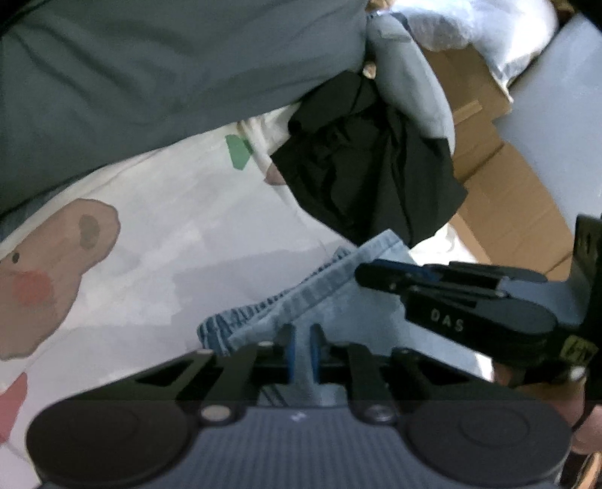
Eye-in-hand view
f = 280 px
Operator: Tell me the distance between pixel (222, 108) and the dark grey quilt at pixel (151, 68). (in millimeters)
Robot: 106 millimetres
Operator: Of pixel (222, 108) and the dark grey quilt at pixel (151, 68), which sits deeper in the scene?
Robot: pixel (222, 108)
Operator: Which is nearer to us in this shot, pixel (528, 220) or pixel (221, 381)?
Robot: pixel (221, 381)
